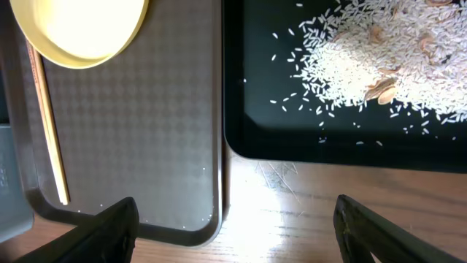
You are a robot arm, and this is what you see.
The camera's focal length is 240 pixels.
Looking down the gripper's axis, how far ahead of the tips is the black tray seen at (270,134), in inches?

Roughly 6.0 inches.

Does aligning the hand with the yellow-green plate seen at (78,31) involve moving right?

no

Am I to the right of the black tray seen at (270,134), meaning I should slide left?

no

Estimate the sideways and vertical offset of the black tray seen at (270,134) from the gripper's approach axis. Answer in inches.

Shift 1.6 inches right and 1.4 inches down.

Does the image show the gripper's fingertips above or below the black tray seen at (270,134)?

The gripper's fingertips appear below the black tray seen at (270,134) in the image.

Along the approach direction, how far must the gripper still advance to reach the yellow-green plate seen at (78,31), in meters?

Estimated 0.234 meters.

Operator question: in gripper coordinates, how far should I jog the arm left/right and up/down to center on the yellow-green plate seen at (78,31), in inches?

Shift 7.3 inches left and 2.4 inches up.

